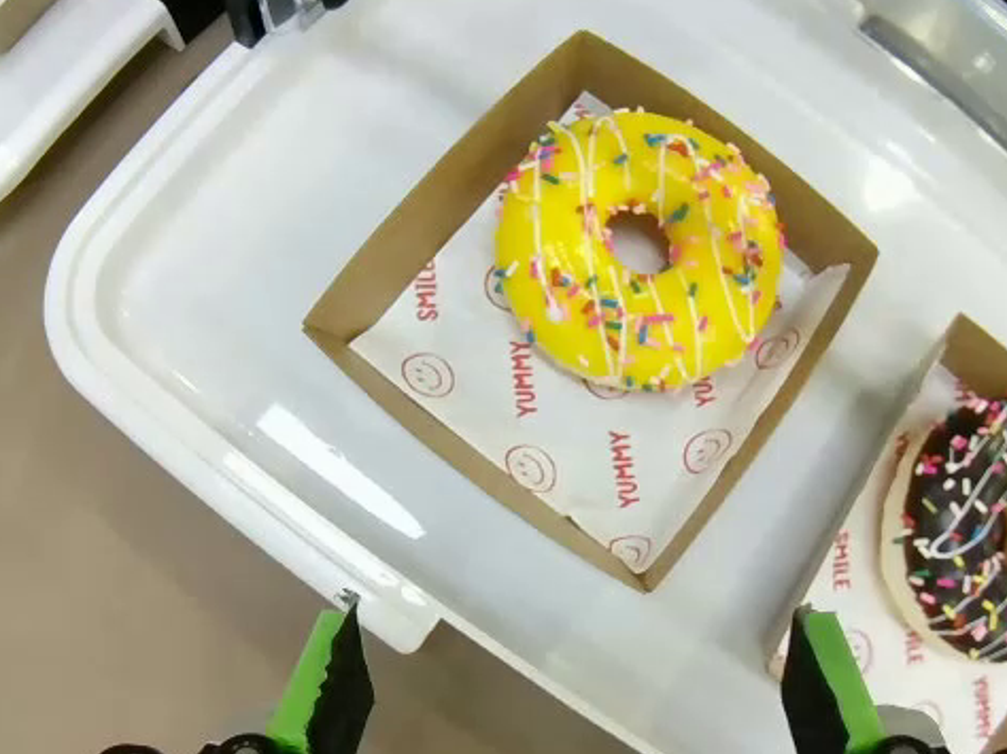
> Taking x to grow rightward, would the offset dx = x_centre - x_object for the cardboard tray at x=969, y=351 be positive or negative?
Negative
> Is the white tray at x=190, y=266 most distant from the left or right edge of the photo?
Right
